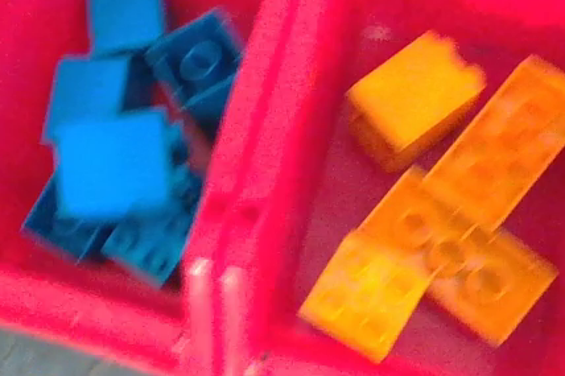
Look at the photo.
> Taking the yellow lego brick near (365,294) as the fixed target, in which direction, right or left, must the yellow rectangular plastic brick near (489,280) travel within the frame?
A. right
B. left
B
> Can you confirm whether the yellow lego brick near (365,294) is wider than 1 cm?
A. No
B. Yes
B
